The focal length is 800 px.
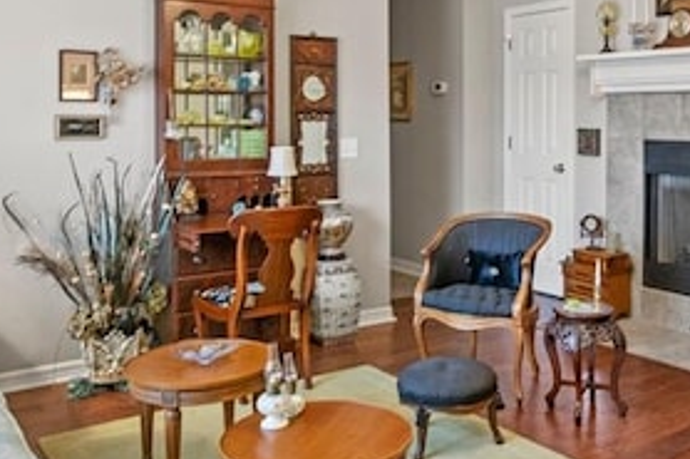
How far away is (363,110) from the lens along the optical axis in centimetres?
551

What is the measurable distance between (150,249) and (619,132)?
3.12m

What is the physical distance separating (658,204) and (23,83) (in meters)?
3.90

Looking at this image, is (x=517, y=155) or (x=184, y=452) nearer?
(x=184, y=452)

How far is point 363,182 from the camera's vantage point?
18.3 feet

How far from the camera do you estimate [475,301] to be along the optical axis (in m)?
4.15

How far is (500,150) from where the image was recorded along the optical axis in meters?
6.53

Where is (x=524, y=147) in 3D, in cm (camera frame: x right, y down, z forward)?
(144, -65, 624)

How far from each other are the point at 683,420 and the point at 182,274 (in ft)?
8.96

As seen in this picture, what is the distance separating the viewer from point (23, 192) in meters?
4.58

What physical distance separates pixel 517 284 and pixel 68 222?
2.47 meters

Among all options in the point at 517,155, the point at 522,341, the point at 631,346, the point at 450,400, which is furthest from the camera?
the point at 517,155

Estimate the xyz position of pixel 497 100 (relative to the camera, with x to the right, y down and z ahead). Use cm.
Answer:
(127, -107, 650)

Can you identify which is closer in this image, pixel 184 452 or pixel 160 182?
pixel 184 452

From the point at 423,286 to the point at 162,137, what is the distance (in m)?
1.74

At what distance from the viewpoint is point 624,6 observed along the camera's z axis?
5.21 meters

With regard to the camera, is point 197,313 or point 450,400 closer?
point 450,400

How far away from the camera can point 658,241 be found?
5.24 meters

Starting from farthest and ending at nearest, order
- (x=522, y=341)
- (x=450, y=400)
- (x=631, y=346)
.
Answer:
(x=631, y=346)
(x=522, y=341)
(x=450, y=400)

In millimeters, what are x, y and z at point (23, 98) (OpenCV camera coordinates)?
(-1660, -717, 4518)

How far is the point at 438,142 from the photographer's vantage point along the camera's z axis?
6.88m

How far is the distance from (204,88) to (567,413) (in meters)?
2.77

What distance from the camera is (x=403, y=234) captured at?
739cm
